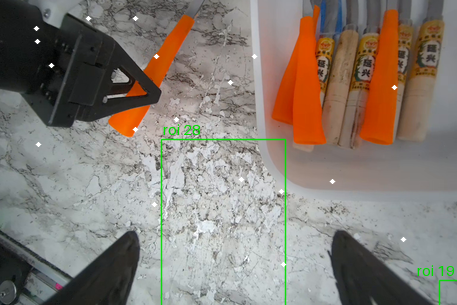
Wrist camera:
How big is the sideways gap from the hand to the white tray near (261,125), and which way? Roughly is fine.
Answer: right: 1 inch
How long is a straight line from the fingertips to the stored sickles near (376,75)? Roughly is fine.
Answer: 9 inches
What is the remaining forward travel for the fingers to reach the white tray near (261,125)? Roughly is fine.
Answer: 4 inches
